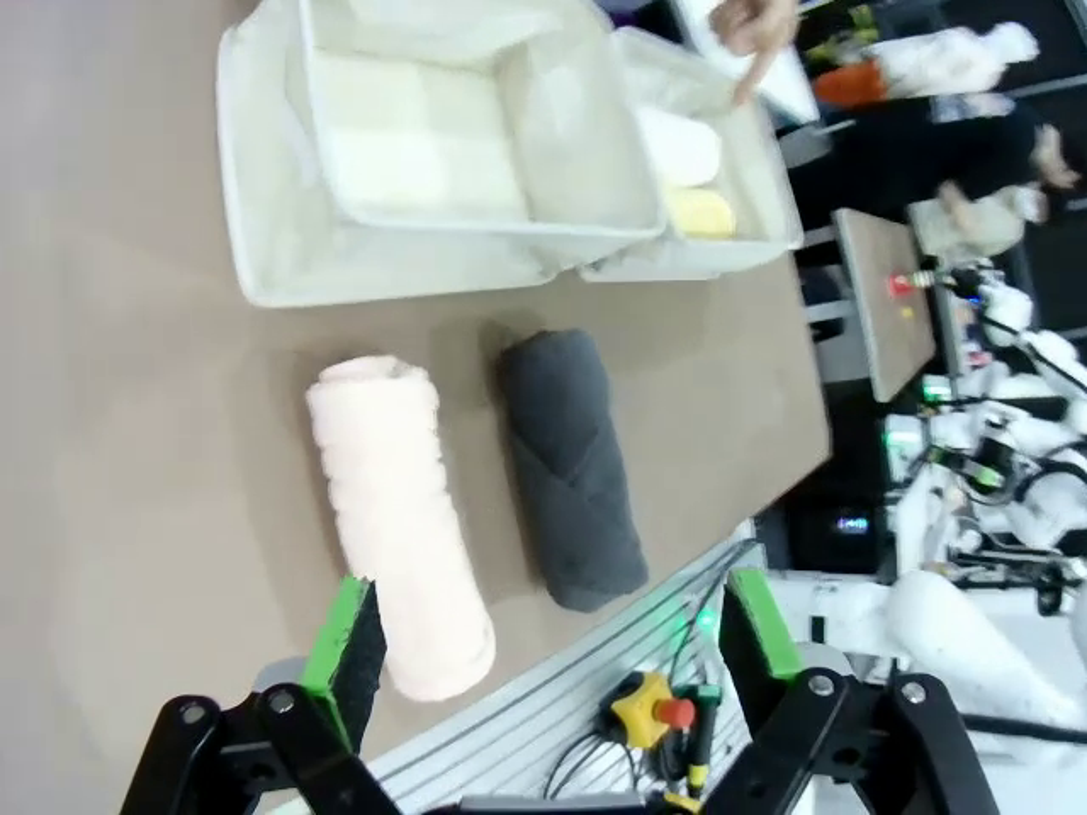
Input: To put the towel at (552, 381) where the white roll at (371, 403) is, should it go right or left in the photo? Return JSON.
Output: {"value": "left"}
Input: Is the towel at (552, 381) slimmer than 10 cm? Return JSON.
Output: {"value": true}
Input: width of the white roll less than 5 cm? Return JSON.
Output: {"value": false}
